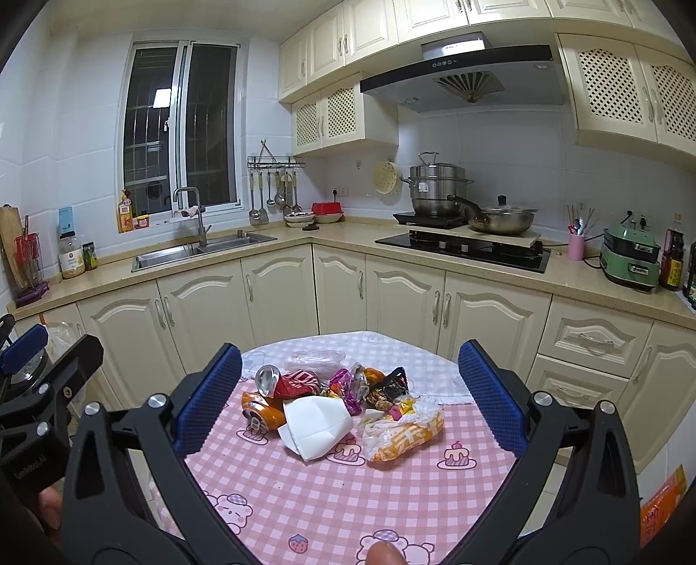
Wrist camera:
**Question:** Measure the spot at pixel (182, 173) to the spot at pixel (162, 321), straight line. (Unit: feet) Digits only.
**Answer:** 3.4

**Question:** Estimate the camera's range to the spot at pixel (162, 321). (Unit: feet) Digits only.
**Answer:** 3.3

**Question:** I'm trying to figure out if the spot at pixel (426, 397) or the spot at pixel (271, 181) is closer to the camera. Which?
**Answer:** spot at pixel (426, 397)

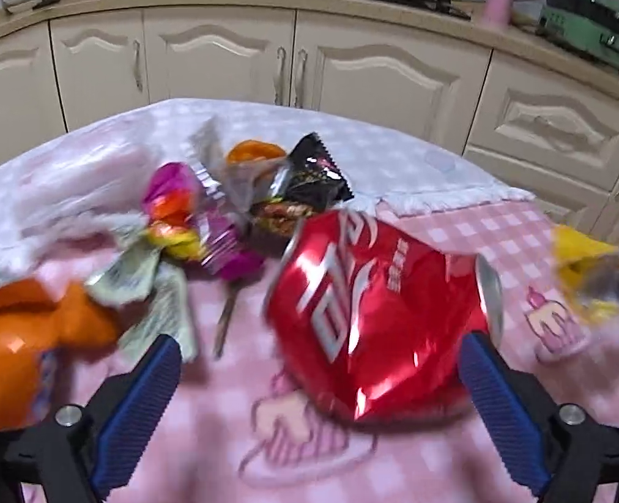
**Question:** Measure the spot at pixel (281, 426) to the spot at pixel (578, 401), straight line. (Unit: feet) Digits only.
**Answer:** 0.5

**Question:** Estimate the camera's range to the spot at pixel (589, 317). (Unit: feet) Digits only.
**Answer:** 0.4

**Question:** I'm trying to figure out if the spot at pixel (332, 77) or the spot at pixel (110, 285) is closer to the camera. Which?
**Answer:** spot at pixel (110, 285)

